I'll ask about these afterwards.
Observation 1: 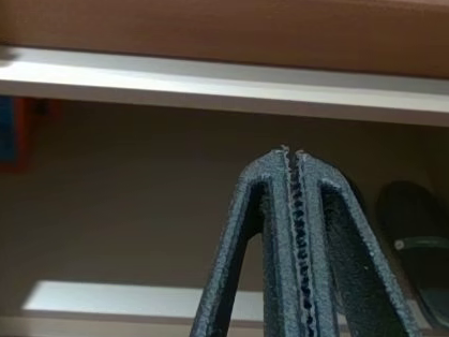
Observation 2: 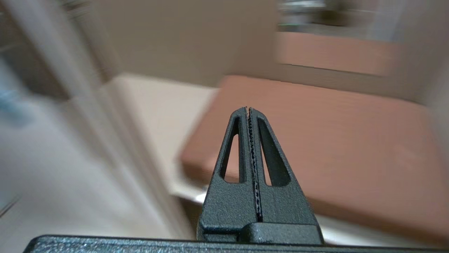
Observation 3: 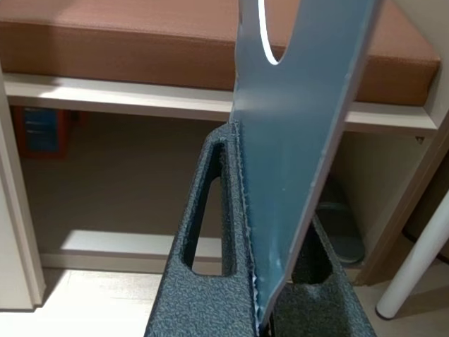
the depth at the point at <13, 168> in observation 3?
roughly 64.6 cm
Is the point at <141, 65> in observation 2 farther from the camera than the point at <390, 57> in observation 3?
yes
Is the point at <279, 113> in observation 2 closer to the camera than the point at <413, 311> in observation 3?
yes
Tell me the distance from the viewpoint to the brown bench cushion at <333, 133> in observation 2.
roughly 65.4 cm
